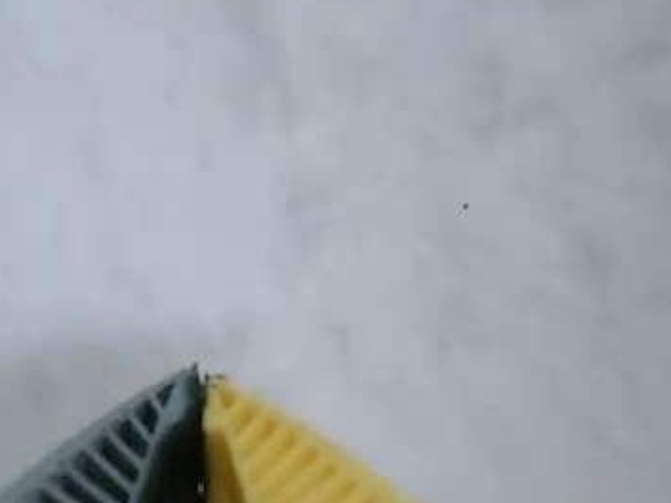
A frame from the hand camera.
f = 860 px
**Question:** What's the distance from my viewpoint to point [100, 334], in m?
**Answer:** 0.145m

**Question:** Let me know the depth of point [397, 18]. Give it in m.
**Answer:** 0.158m

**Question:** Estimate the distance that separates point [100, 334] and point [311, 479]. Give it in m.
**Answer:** 0.055m

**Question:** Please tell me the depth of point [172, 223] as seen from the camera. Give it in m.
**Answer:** 0.149m

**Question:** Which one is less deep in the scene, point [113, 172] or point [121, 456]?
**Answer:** Point [121, 456]

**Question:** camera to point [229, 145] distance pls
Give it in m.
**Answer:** 0.152m

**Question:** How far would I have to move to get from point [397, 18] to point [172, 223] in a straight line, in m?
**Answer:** 0.056m

